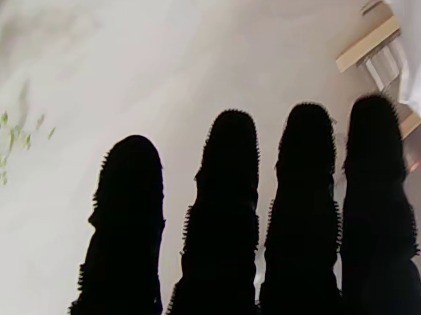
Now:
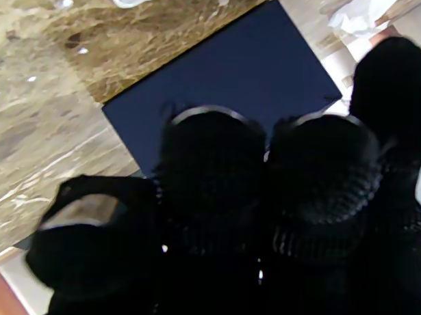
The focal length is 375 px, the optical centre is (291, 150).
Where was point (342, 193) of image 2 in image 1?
moved
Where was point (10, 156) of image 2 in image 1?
out of view
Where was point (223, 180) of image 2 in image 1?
moved
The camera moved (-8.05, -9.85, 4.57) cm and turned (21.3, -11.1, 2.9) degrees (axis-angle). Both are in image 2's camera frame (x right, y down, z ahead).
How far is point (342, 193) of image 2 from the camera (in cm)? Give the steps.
Same point in image 1: it moved, so can't triangulate
Depth ≈ 7.2 cm
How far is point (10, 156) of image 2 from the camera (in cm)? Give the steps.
Same point in image 1: out of view, so can't triangulate
Depth ≈ 21.0 cm
